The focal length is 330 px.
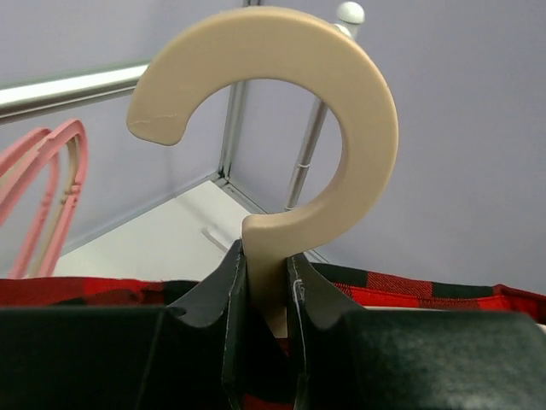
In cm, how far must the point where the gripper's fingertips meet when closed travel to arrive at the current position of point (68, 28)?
50.0

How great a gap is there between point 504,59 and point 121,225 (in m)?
0.794

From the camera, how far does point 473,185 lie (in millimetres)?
581

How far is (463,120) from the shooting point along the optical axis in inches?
21.38

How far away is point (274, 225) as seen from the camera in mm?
116

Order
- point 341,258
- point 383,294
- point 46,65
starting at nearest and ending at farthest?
point 383,294 < point 46,65 < point 341,258

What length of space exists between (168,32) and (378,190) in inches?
23.90

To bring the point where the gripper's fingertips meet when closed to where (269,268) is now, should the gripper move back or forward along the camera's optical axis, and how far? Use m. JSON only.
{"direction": "back", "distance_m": 0.024}

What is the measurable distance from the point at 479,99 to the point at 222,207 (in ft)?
2.023

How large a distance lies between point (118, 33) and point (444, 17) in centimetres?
50.4

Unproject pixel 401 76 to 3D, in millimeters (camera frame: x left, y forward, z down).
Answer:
(-221, 575, -229)

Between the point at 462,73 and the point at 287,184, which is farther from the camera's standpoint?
the point at 287,184

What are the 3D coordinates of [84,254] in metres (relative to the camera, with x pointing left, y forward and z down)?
(0.403, 0.703, 0.100)

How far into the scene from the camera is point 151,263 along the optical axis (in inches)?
28.53

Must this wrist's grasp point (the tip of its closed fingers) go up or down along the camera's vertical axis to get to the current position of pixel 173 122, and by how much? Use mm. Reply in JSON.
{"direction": "up", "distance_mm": 43}

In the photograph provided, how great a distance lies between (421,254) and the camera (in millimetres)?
711

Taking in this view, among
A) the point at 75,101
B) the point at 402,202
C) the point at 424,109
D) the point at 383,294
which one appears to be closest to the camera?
the point at 383,294

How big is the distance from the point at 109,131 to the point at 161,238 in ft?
0.882

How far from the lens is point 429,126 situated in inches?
22.97

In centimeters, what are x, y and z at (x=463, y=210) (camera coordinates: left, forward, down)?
(-35.1, 61.2, 0.5)

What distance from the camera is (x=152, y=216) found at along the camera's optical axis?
81.5cm

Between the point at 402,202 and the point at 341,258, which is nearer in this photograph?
the point at 402,202

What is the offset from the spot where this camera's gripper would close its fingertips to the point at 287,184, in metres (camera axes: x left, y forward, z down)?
(-0.038, 0.723, -0.082)

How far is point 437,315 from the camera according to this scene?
0.034 m

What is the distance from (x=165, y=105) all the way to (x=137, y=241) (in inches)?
28.88

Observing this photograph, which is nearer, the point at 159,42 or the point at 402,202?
the point at 159,42

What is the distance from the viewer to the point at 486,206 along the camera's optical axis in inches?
22.93
